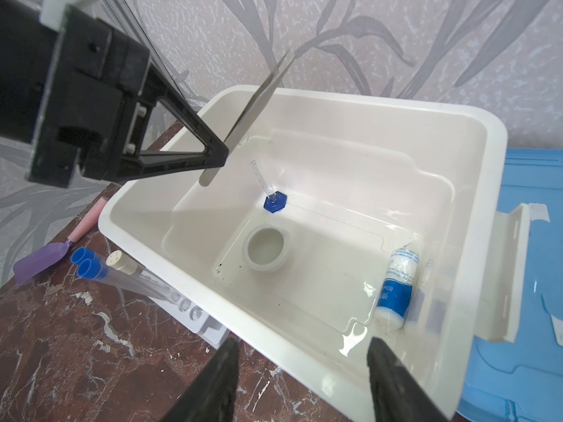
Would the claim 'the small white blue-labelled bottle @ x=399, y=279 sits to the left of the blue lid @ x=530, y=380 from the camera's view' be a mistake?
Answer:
no
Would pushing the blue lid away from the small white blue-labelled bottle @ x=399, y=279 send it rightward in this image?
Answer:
yes
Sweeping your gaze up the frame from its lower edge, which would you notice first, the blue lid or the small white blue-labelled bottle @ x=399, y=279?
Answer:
the blue lid
